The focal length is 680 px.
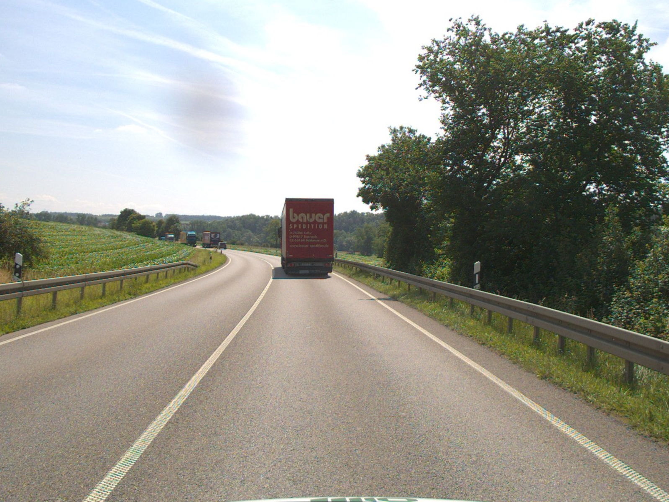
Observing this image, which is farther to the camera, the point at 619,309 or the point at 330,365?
the point at 619,309

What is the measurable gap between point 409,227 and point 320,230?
4.98m

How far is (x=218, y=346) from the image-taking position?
10.5 meters

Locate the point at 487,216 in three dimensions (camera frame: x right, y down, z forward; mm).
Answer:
(5092, -1082, 22521)

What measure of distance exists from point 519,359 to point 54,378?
237 inches

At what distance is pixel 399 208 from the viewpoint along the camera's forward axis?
120ft

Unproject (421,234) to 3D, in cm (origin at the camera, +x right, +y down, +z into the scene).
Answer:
(457, -86, 3557)

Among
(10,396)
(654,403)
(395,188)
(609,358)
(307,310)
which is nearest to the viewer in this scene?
(654,403)

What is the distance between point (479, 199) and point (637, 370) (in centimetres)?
1476

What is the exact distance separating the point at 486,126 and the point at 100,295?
15.2 meters

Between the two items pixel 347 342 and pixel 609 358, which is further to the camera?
pixel 347 342

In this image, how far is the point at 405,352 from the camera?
10.1 meters

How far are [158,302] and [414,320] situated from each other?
7.60 metres

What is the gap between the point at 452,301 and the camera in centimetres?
1637

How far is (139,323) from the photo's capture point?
1360 centimetres

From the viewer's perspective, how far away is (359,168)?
38.9 m

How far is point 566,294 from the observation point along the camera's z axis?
1845 cm

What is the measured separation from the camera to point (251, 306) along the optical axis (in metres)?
17.5

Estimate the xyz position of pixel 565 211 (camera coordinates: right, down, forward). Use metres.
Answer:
(7.46, -1.21, 21.93)

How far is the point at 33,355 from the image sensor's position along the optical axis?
956cm

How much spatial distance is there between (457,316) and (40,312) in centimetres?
936

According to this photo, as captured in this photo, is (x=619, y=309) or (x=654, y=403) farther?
(x=619, y=309)

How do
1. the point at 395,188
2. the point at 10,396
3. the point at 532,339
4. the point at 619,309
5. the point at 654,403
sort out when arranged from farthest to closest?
the point at 395,188 > the point at 619,309 > the point at 532,339 > the point at 10,396 > the point at 654,403
